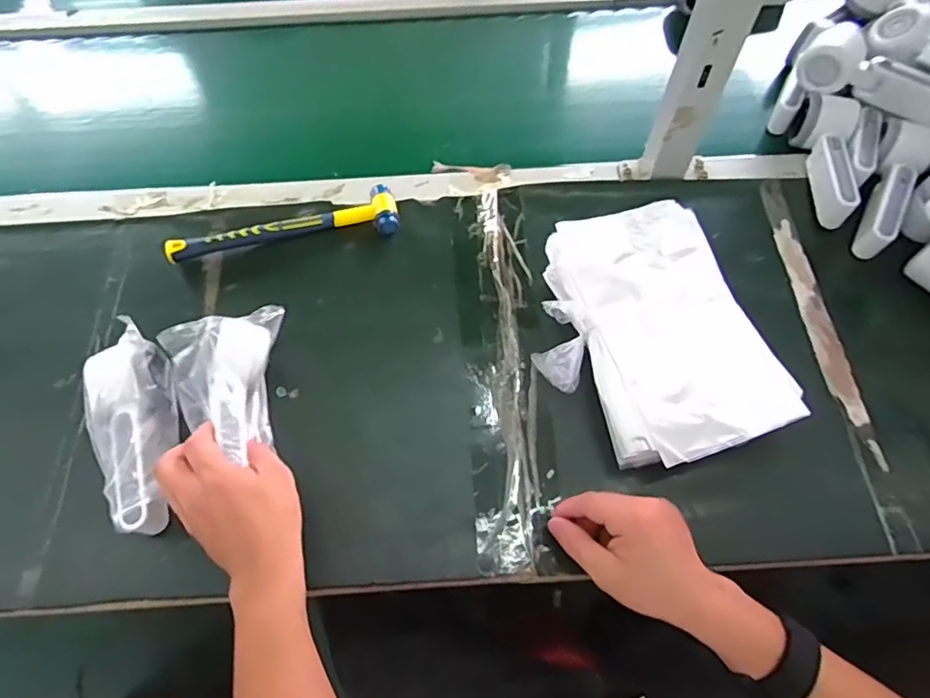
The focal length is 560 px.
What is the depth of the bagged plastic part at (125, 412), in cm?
49.7
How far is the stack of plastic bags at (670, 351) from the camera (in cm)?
52.7
